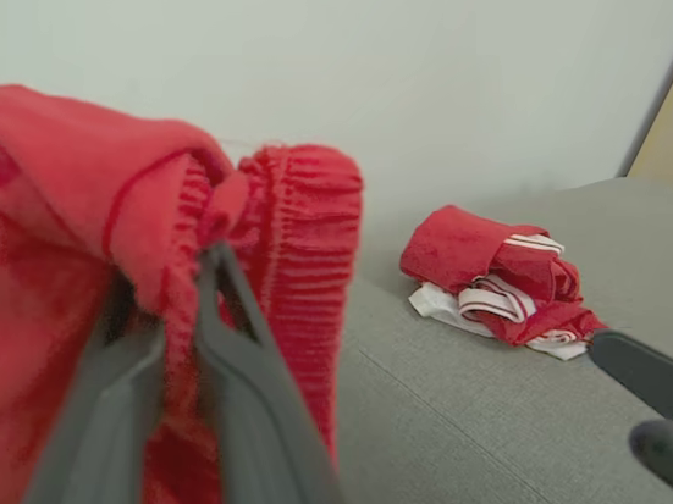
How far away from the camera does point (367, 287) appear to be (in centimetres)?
65.4

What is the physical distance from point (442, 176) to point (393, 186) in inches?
5.36

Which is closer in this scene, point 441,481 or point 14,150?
point 14,150

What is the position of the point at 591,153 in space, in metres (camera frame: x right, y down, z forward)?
(0.579, -0.236, 1.580)

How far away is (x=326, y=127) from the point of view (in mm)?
816

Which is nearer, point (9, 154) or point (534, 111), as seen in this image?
point (9, 154)

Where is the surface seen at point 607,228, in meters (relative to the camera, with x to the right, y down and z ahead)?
(0.360, -0.035, 0.939)

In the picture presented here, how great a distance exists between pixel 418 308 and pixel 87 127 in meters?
0.552

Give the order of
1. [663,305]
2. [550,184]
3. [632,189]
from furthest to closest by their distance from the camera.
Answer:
1. [550,184]
2. [632,189]
3. [663,305]

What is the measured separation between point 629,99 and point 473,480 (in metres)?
1.323

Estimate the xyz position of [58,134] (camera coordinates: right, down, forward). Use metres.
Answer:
(-0.042, -0.018, 0.085)

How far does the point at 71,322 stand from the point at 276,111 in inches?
26.42

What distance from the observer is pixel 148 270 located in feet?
0.261

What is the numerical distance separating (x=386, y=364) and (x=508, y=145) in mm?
769

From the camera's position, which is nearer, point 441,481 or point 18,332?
point 18,332

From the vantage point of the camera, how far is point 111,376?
0.237ft

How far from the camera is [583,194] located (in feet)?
3.550

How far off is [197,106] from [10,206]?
0.580 meters

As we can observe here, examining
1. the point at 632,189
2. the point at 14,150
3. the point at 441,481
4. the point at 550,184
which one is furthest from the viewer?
the point at 550,184

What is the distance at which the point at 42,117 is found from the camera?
89mm

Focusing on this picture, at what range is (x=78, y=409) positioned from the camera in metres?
0.066

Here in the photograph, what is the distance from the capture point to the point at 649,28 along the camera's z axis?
4.775ft

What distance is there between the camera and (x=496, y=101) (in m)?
1.115
